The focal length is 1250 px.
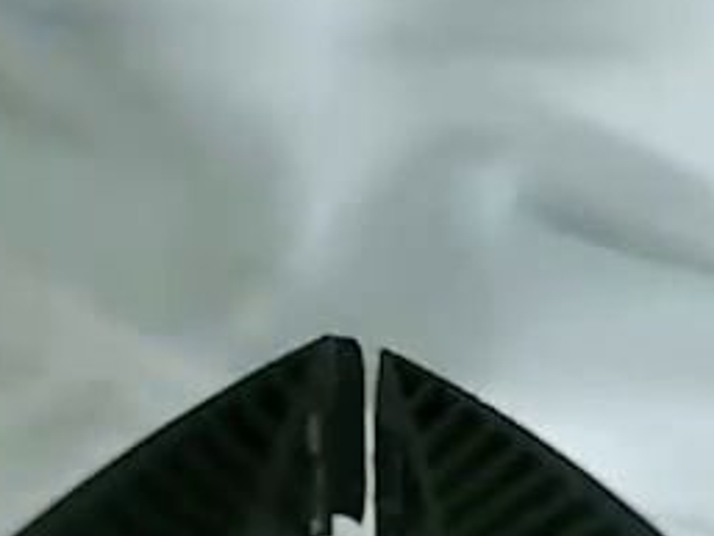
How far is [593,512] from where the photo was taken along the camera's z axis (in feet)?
0.345

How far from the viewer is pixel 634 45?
153 mm

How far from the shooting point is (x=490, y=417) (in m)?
0.121

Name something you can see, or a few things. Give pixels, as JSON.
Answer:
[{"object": "white shirt", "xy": [434, 9]}]

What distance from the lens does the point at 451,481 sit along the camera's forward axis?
112mm

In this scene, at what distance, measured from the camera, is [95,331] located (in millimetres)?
172

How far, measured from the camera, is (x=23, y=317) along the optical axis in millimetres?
172

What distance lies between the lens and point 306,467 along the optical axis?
12.0 centimetres

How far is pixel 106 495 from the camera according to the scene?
0.353 ft
